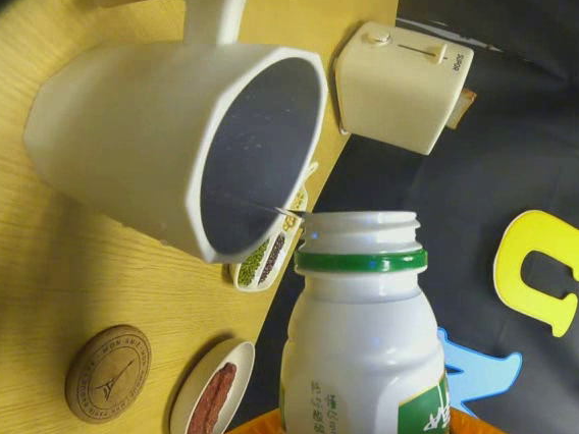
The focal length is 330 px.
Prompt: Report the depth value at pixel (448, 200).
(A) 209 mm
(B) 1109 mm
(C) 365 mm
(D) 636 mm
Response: D

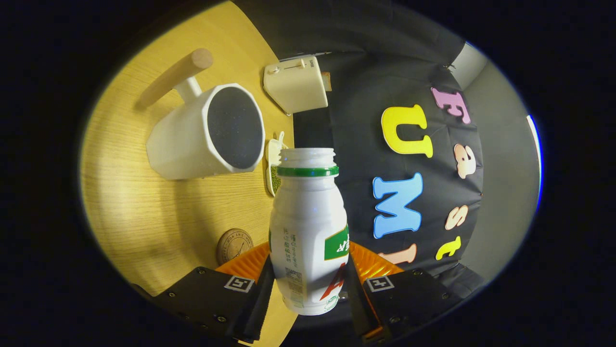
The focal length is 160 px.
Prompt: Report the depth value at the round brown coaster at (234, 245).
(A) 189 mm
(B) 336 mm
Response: A

